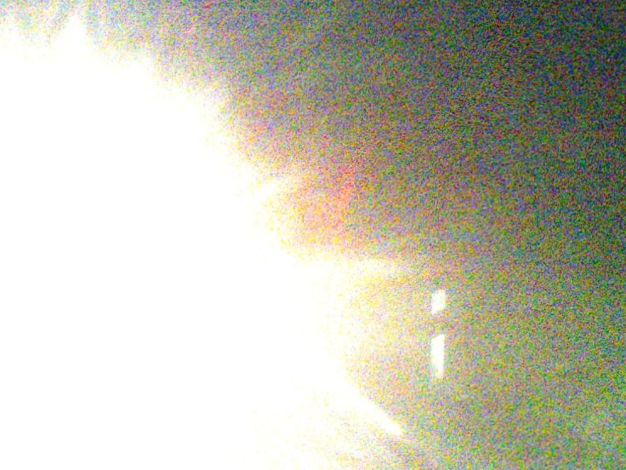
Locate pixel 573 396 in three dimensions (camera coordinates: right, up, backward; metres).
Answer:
(2.22, -1.37, -24.99)

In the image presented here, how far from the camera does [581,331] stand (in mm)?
29839

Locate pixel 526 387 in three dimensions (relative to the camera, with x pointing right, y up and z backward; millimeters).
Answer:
(2010, -1431, -27660)

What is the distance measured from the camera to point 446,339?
2846cm

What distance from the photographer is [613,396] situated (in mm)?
23314

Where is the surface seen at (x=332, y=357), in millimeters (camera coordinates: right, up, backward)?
(223, -1403, -33660)

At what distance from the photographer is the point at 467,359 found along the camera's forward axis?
28173mm

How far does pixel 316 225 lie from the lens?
33897mm

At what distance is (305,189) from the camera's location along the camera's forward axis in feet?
111

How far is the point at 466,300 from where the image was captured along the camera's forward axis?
28.1 m

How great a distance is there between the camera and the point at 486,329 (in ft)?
93.3

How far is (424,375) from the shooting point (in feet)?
92.8
